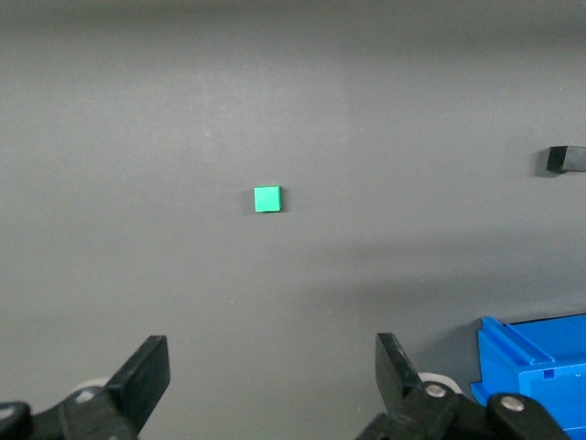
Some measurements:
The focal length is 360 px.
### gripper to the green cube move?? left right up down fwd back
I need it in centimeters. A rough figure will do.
3 cm left; 7 cm up; 38 cm forward

